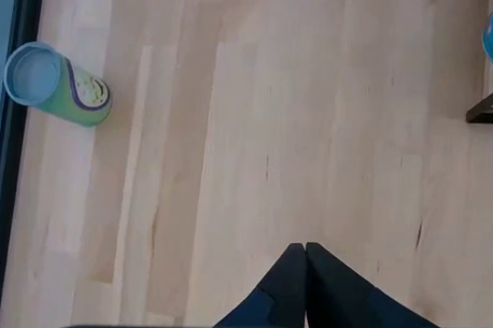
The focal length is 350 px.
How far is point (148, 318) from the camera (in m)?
0.394
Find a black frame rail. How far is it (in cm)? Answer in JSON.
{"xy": [484, 113], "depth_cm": 33.7}
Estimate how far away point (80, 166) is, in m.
0.421
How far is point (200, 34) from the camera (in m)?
0.408
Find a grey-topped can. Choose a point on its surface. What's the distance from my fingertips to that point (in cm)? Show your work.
Where the fingertips would meet: at (300, 257), depth ≈ 11.0 cm
Grey-topped can: at (48, 85), depth ≈ 34.6 cm
Forward = object depth − fingertip depth = 34.6 − 11.0 = 23.6 cm
Right of the fingertips ≈ -23.1 cm
Down from the fingertips ≈ -13.1 cm
Straight-line distance = √(forward² + right² + down²) = √(23.6² + (-23.1)² + (-13.1)²) = 35.5 cm
